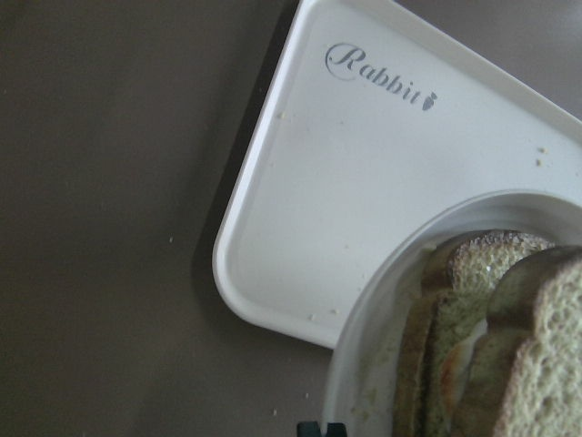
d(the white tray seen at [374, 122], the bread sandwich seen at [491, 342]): 17.5cm
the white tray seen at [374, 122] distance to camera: 28.1cm
